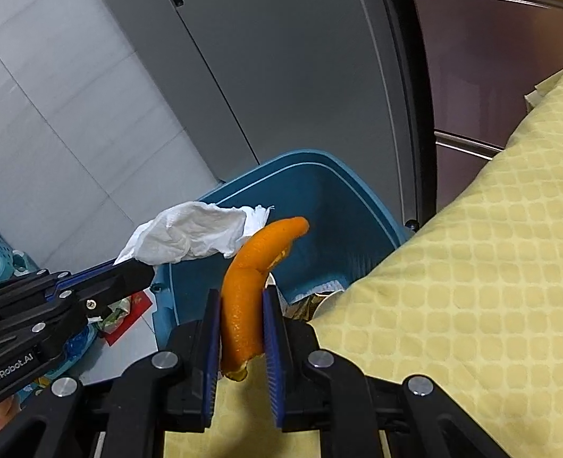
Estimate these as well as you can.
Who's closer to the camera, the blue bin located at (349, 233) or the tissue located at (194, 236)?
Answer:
the tissue
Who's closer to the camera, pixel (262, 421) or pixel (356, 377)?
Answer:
pixel (356, 377)
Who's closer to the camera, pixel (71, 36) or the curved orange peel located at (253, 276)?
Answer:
the curved orange peel located at (253, 276)
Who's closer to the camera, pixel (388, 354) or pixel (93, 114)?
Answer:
pixel (388, 354)
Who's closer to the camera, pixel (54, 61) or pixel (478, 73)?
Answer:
pixel (478, 73)
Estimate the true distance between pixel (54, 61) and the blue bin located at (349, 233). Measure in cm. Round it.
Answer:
about 112 centimetres
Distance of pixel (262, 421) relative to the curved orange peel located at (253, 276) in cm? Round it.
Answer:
about 6 centimetres
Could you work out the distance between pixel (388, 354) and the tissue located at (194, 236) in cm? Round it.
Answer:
about 11 centimetres
